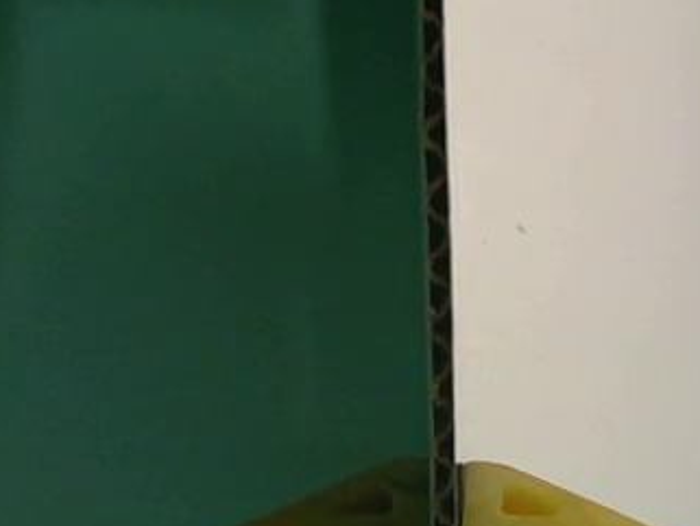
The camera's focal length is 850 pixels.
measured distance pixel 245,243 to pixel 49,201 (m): 0.030
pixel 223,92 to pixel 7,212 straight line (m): 0.037
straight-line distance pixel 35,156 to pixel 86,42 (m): 0.018
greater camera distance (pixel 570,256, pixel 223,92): pixel 570,256
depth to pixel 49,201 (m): 0.131
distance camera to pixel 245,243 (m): 0.126
